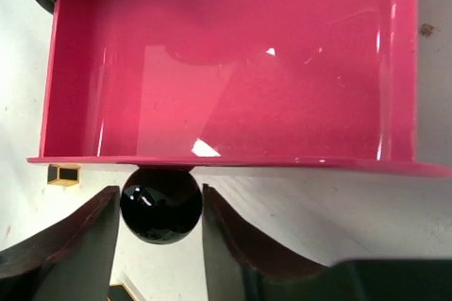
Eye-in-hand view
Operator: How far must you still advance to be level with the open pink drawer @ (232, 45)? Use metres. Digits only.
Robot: 0.049
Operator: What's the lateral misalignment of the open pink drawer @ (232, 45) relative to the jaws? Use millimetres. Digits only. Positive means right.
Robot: +29
